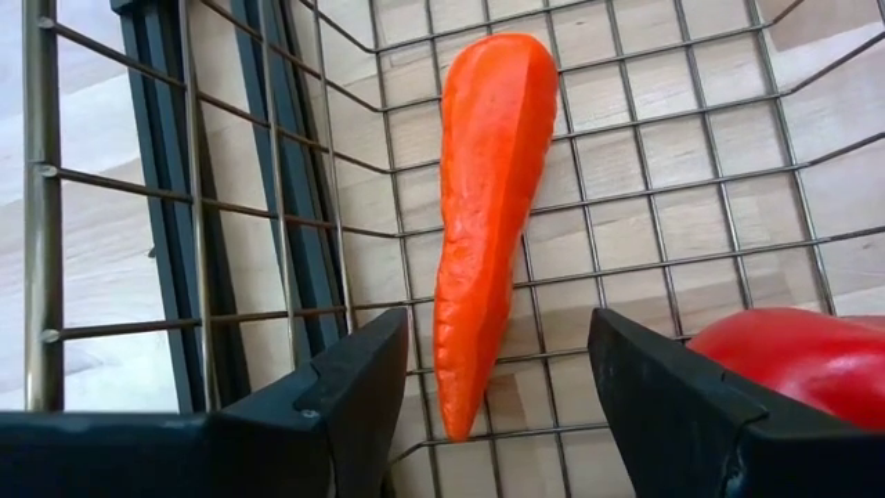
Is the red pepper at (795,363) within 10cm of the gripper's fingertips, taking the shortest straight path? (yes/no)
yes
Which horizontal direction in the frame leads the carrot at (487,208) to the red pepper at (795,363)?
right
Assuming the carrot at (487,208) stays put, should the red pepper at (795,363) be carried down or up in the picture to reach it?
up
